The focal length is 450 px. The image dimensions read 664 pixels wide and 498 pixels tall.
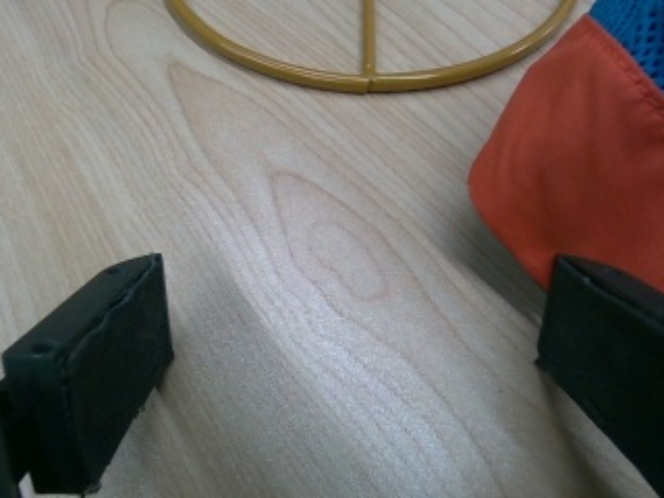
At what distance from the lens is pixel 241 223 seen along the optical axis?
11.5cm

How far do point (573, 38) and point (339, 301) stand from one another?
0.072 m

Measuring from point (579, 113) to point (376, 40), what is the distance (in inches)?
3.36

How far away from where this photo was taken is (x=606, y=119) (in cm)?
8.2

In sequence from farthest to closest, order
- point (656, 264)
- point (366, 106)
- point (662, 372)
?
1. point (366, 106)
2. point (656, 264)
3. point (662, 372)

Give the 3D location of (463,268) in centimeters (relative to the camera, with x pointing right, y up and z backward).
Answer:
(3.2, -0.5, -11.1)

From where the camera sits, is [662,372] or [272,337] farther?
[272,337]

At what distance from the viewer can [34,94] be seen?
0.135m

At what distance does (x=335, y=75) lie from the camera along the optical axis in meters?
0.136

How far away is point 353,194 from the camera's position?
121 millimetres

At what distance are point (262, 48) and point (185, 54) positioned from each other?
0.082 ft

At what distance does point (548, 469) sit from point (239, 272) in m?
0.078

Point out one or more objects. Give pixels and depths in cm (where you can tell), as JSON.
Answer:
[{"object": "ring", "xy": [366, 71]}, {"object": "orange cap brim", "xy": [625, 164], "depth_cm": 8.3}]

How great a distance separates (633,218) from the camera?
86mm

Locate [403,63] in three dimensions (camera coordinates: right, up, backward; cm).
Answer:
(2.3, 6.0, -14.5)

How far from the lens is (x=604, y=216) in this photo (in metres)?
0.088

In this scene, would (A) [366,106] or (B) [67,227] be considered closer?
(B) [67,227]

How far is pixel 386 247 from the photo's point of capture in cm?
11.3
